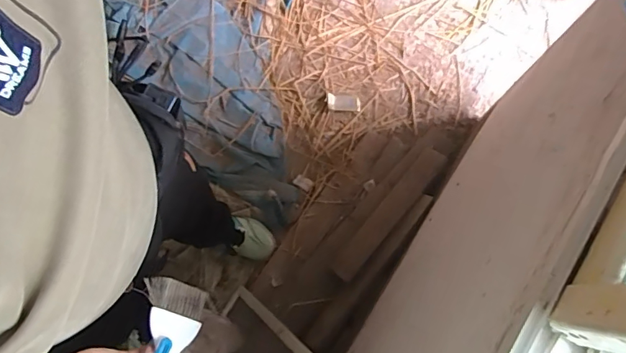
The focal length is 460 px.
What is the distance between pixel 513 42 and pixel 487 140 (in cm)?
64.1

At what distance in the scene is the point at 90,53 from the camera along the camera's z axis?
10.60 inches

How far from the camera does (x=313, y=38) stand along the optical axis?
1562 mm

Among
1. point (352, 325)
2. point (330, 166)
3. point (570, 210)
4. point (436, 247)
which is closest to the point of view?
point (570, 210)

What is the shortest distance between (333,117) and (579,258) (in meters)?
1.134

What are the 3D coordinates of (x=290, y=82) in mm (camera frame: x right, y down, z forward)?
(-74, -314, 1527)

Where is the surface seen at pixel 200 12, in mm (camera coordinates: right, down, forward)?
(-388, -563, 1574)

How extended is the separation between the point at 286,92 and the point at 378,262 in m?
0.629

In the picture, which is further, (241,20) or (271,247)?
(241,20)

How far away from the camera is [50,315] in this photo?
14.02 inches

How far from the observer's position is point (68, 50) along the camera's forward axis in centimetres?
26.6

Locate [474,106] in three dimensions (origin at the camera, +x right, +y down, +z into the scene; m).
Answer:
(0.532, -0.231, 1.511)

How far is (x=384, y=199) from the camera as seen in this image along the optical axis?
1.377 meters

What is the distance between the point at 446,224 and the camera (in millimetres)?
1114

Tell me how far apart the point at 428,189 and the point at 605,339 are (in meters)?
1.029

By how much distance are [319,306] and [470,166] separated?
558 mm

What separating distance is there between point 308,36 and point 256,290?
853 millimetres

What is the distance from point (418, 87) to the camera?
1.518m

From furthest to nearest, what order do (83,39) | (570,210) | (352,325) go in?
(352,325), (570,210), (83,39)

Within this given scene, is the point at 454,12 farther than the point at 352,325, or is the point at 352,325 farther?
the point at 454,12

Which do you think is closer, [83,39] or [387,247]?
[83,39]

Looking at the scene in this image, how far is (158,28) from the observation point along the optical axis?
61.23 inches

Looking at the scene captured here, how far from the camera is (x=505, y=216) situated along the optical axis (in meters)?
1.044
